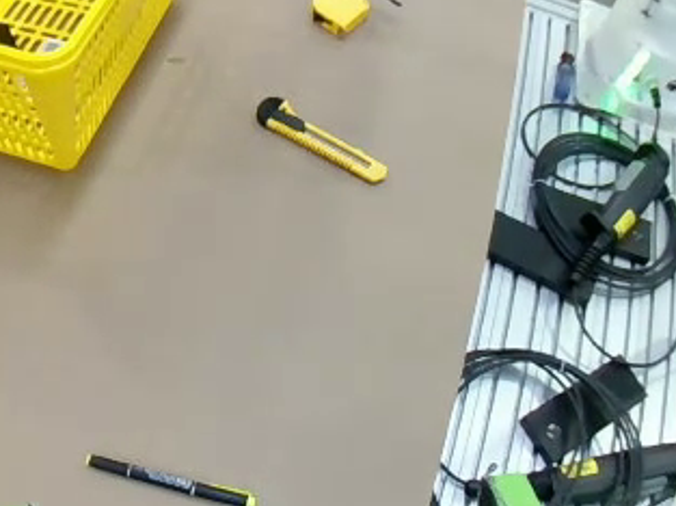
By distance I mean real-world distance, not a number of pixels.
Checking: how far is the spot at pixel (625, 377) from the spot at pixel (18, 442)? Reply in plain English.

Just about 24.9 inches.

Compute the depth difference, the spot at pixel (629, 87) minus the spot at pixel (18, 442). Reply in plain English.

My estimate is 18.7 inches.

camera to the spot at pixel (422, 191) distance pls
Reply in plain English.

About 29.8 inches.

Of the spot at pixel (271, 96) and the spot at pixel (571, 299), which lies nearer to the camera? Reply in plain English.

The spot at pixel (271, 96), I think.

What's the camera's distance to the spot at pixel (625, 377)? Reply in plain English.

Its depth is about 32.8 inches.

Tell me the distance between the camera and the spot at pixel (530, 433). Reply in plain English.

It's roughly 31.1 inches from the lens.

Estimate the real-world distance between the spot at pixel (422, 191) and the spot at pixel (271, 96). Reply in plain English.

Around 7.0 inches.

